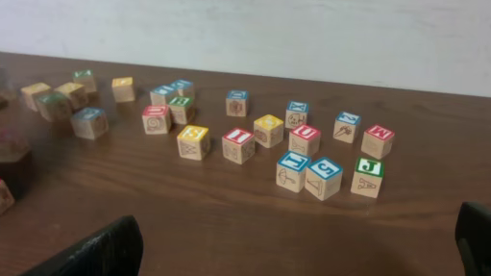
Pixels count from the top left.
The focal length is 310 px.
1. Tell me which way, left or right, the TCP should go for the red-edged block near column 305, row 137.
right
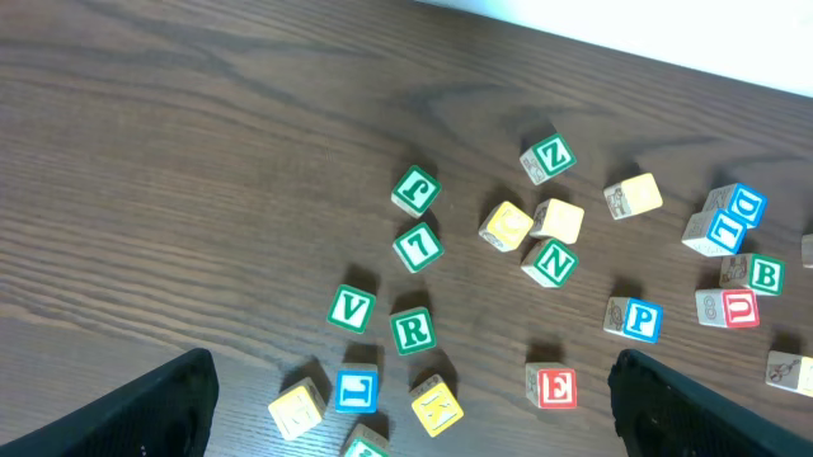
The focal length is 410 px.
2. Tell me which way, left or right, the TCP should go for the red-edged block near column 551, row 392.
right
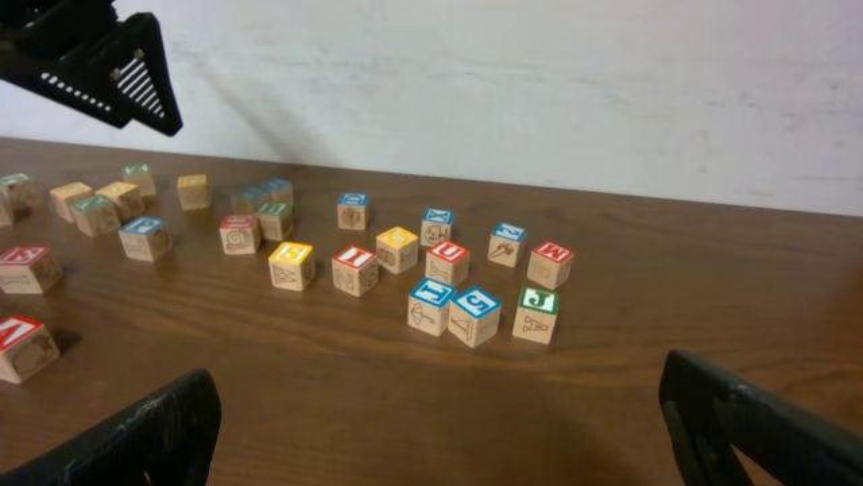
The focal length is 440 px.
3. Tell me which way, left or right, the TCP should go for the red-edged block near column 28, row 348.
left
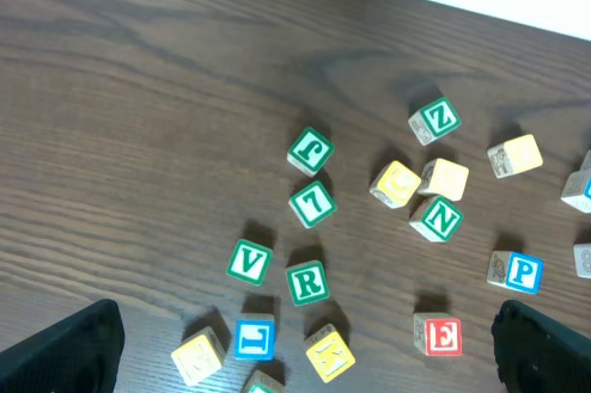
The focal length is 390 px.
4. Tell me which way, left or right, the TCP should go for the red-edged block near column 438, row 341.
right
